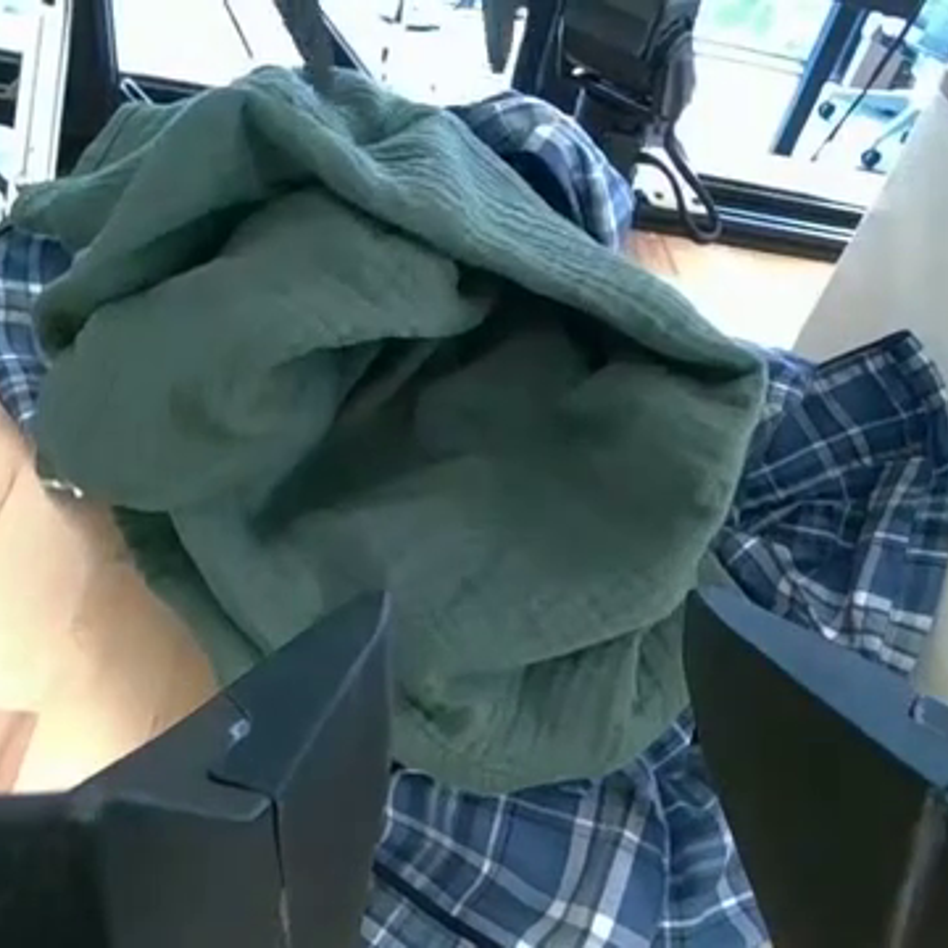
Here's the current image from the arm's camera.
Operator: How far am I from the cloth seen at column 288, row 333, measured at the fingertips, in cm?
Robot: Approximately 14.8 cm.
